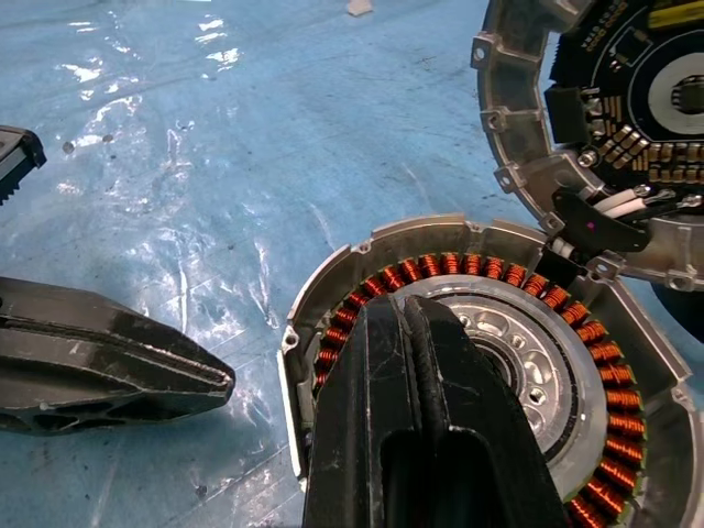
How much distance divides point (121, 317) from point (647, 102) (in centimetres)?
12.9

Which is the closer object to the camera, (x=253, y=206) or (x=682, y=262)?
(x=682, y=262)

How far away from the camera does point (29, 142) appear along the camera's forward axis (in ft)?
0.408

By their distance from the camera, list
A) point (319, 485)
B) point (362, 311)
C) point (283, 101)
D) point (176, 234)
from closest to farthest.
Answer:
point (319, 485) < point (362, 311) < point (176, 234) < point (283, 101)

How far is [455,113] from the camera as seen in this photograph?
22.2 centimetres

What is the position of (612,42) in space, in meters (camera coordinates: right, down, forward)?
(0.056, -0.047, 0.090)

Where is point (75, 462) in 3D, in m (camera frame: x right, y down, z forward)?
(-0.077, 0.056, 0.121)

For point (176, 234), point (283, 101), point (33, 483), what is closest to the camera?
point (33, 483)

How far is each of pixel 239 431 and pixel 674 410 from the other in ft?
0.363

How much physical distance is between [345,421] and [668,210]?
0.296ft

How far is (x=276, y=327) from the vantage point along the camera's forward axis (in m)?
0.146

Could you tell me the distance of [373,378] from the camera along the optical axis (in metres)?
0.067

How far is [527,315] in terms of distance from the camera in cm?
11.6

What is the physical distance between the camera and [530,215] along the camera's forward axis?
0.574ft

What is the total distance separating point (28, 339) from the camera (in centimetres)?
9.8

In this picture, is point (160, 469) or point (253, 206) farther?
point (253, 206)

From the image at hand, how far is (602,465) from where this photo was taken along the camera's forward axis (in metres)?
0.094

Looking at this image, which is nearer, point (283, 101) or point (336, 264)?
point (336, 264)

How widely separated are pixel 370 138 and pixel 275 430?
14.1cm

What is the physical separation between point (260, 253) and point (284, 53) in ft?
0.527

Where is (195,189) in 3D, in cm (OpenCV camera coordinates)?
(-6.5, -3.2, 18.7)

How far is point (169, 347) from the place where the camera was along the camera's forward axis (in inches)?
4.10
